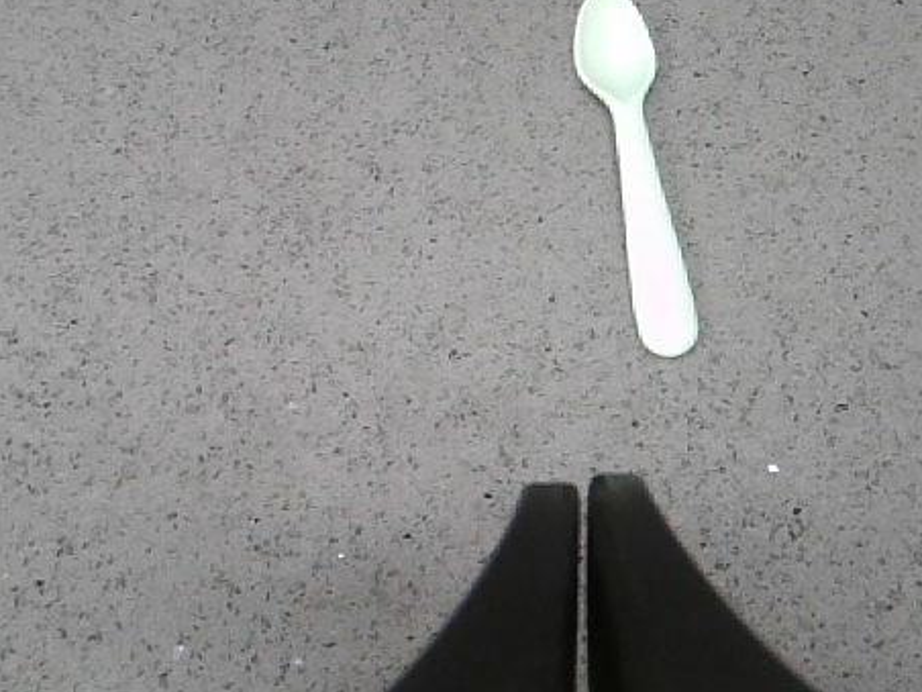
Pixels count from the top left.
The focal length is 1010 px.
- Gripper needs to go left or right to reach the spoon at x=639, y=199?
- Right
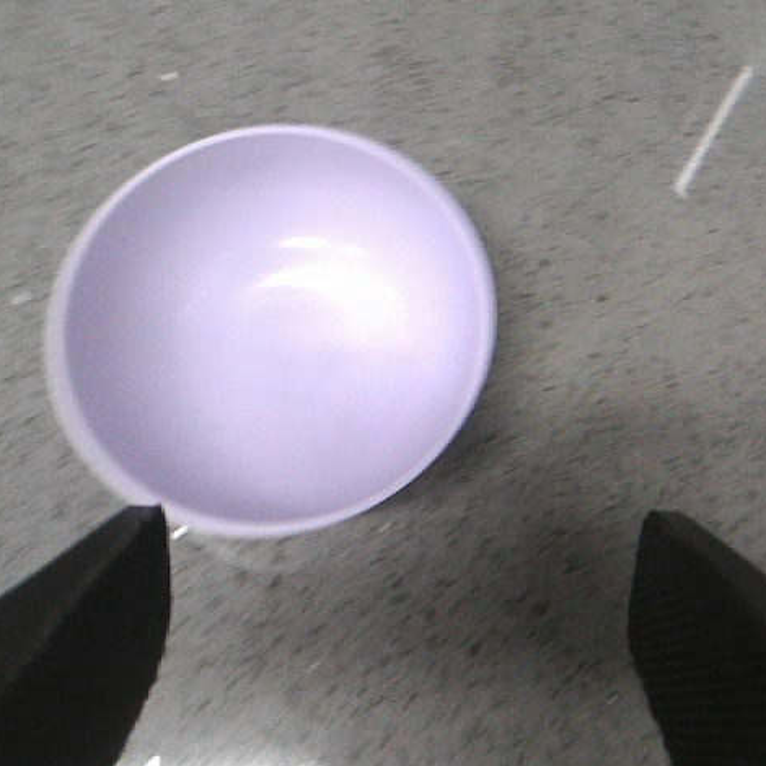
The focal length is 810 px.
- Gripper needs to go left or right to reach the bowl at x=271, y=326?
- Left
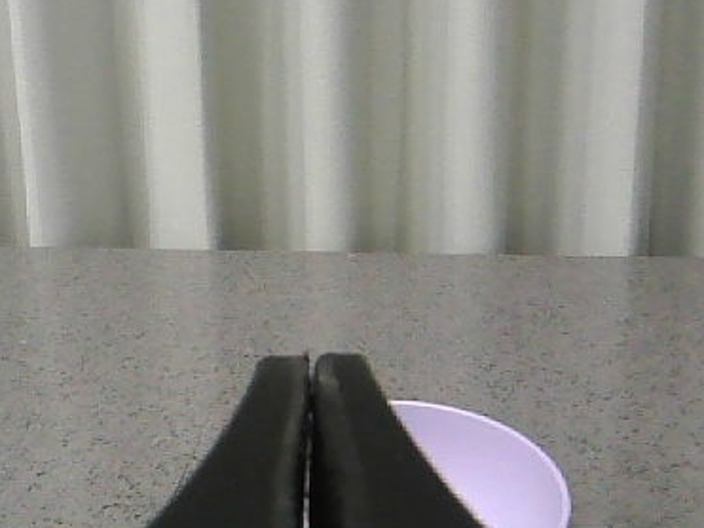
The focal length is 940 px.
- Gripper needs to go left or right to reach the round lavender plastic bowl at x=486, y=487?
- Right
